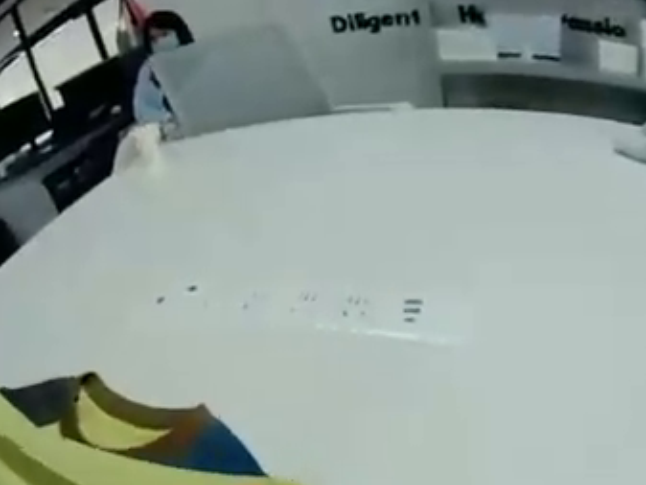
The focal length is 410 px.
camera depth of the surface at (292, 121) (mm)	858
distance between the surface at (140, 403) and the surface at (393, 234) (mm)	268
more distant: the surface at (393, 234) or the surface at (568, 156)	surface at (568, 156)
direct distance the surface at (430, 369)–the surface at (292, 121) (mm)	717
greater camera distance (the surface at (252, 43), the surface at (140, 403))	surface at (252, 43)
